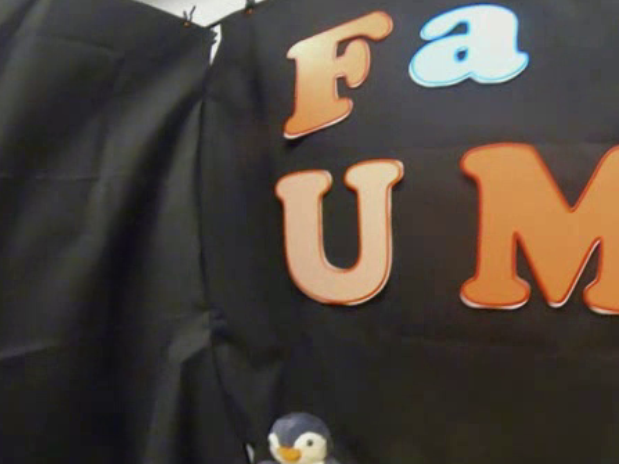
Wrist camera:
Is the spot at pixel (105, 269) nearer the camera than the spot at pixel (618, 219), or is it the reverse? Between the spot at pixel (105, 269) and the spot at pixel (618, 219), the one that comes first in depth is the spot at pixel (618, 219).
Is the spot at pixel (457, 189) or the spot at pixel (173, 144) the nearer one? When the spot at pixel (457, 189) and the spot at pixel (173, 144) are compared by distance to the camera, the closer is the spot at pixel (457, 189).
Let me know the depth of the spot at pixel (456, 63). A rough figure will do. Measured from the camera, the spot at pixel (456, 63) is 827 millimetres away.
What's the straight distance from the spot at pixel (493, 227) over to the spot at pixel (436, 309)? A rough figure will do. The direct distance between the spot at pixel (493, 227) and the spot at pixel (436, 309) works out to 199 millimetres.
the depth at the spot at pixel (436, 309)? A rough figure will do. The spot at pixel (436, 309) is at a depth of 786 millimetres.
Work out how far the spot at pixel (618, 219) is from the spot at pixel (457, 189). A rough figure will do. Measured point to point, the spot at pixel (618, 219) and the spot at pixel (457, 189) are 289 millimetres apart.
